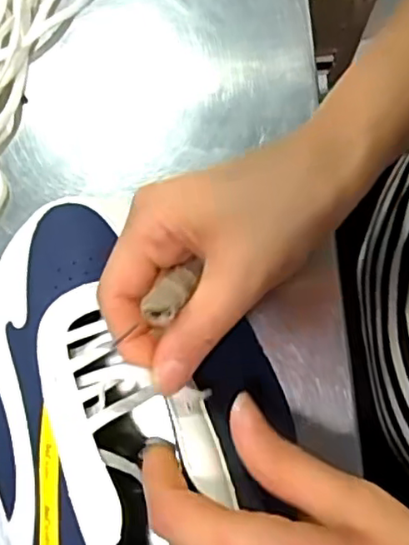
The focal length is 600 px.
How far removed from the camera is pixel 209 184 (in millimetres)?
241

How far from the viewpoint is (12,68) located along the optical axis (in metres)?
0.351

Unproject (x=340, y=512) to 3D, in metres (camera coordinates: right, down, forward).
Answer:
(0.043, 0.079, 0.212)

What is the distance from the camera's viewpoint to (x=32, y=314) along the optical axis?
11.52 inches

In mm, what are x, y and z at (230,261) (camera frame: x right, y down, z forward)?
(9, -5, 235)

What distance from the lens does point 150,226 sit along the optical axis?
0.237 m

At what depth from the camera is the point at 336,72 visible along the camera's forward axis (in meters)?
0.525

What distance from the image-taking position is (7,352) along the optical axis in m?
0.300

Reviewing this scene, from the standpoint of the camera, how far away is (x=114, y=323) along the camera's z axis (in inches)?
9.52

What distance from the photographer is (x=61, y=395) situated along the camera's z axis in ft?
0.876

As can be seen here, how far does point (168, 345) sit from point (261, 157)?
8.4cm

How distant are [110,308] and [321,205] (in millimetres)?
92

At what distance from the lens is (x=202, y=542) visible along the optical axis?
207 mm

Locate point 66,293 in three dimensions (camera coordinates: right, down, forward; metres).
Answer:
(-0.068, 0.010, 0.288)
